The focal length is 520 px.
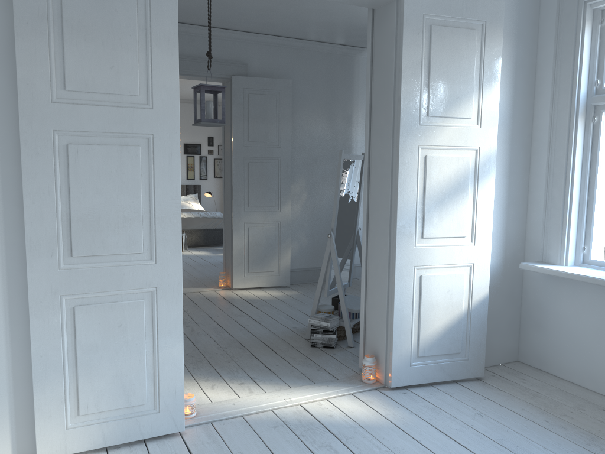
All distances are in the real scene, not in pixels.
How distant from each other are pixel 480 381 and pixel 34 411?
2.56 meters

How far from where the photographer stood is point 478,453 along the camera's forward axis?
2501 millimetres

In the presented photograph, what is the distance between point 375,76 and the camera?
10.6 ft

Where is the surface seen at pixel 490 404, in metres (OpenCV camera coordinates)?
(1.09, 0.97, 3.04)

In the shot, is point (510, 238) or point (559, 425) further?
point (510, 238)

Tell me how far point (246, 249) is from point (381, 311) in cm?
287

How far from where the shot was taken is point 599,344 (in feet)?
10.5

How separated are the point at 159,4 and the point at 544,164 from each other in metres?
2.59

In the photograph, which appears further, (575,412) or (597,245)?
(597,245)

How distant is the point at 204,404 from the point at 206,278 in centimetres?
368

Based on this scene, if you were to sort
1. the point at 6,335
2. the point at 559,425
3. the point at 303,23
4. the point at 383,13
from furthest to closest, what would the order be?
the point at 303,23 > the point at 383,13 > the point at 559,425 > the point at 6,335

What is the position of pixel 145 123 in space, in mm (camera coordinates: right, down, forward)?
(-716, -514, 2390)

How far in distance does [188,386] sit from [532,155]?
2.73 metres

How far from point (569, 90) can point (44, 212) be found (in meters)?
3.03

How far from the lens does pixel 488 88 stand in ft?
10.4

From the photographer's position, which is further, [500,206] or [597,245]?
[500,206]

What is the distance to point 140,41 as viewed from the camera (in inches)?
92.5

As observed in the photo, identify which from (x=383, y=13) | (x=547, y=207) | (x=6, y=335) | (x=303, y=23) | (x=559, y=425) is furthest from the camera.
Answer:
(x=303, y=23)

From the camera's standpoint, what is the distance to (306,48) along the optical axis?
6.00 metres

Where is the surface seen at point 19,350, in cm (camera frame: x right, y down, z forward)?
(-126, 51, 233)

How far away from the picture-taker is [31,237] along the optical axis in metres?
2.24

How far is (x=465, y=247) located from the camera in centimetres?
324

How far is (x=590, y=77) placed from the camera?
126 inches
